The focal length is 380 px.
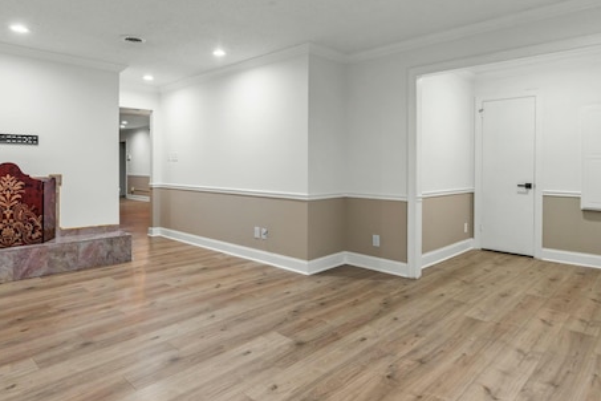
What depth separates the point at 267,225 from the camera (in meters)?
4.81

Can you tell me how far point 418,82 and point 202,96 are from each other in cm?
304

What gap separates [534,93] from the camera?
5353mm

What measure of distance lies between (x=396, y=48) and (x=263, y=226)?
2611 mm

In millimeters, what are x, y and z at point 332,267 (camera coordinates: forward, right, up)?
(4742, 364, -801)

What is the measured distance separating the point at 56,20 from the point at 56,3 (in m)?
0.45

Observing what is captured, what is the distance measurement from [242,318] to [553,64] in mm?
5047

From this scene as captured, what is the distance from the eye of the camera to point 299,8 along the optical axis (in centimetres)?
327

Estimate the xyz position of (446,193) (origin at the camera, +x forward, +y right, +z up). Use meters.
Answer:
(5.34, 1.92, 0.11)

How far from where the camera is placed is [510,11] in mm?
3450

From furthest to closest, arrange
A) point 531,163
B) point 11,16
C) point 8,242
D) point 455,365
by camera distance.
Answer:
1. point 531,163
2. point 8,242
3. point 11,16
4. point 455,365

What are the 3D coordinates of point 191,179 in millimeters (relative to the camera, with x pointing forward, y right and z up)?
(5815, -1714, 327)

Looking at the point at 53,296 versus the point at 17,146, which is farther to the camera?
the point at 17,146

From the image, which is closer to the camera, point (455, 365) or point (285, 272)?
point (455, 365)

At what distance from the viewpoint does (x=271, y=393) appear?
2.15 meters

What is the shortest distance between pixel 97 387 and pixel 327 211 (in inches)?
121

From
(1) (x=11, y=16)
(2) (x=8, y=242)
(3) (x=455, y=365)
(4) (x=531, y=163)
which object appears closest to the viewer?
(3) (x=455, y=365)

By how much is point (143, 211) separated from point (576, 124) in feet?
30.3

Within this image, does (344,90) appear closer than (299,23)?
No

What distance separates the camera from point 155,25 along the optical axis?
3571 millimetres

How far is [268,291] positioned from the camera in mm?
3825

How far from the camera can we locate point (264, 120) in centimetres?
473

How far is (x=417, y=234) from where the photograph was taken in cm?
442
